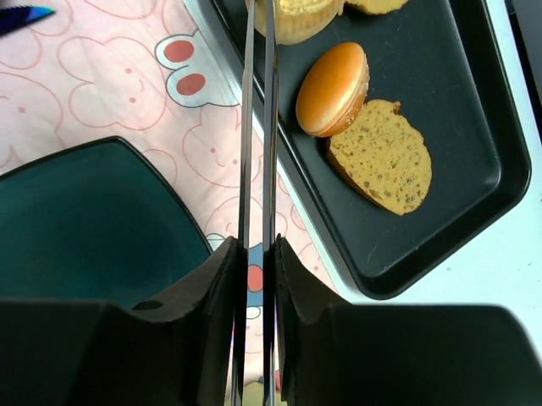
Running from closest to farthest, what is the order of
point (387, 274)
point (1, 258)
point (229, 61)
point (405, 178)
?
1. point (1, 258)
2. point (229, 61)
3. point (405, 178)
4. point (387, 274)

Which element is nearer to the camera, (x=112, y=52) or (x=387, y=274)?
(x=112, y=52)

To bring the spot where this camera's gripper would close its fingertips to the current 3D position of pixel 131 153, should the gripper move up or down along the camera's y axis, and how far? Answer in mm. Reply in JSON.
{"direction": "up", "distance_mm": 55}

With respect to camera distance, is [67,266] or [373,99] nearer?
[67,266]

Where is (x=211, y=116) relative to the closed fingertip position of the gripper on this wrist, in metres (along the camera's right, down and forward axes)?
(-0.042, -0.091, 0.119)

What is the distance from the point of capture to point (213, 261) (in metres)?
0.111

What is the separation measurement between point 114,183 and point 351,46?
206mm

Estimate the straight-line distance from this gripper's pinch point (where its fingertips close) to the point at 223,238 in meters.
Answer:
0.142

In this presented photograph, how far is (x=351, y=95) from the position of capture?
24.3cm

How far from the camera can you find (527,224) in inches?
15.87

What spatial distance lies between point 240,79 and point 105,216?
150 mm

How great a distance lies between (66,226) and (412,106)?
320 millimetres

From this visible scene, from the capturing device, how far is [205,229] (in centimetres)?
28.1

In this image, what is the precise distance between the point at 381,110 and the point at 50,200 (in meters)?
0.270

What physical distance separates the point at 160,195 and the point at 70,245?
0.073 m

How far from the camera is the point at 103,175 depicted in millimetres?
233

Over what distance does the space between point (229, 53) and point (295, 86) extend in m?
0.062

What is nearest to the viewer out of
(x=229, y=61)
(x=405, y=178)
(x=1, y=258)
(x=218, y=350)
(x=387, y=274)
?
(x=218, y=350)

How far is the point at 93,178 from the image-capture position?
232 millimetres

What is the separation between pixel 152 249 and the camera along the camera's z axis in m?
0.254

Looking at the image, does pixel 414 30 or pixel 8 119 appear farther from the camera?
pixel 414 30

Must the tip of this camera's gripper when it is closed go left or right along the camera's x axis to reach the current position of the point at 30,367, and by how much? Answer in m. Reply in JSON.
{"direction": "left", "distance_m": 0.016}

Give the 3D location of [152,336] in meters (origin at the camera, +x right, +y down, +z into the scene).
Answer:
(-0.016, 0.017, 0.045)

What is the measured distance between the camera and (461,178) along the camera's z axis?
14.13 inches

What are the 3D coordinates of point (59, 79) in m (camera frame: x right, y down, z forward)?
(-0.150, -0.092, 0.233)

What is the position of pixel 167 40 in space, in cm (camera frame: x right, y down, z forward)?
(-7.9, -12.8, 25.0)

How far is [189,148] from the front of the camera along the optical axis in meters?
0.267
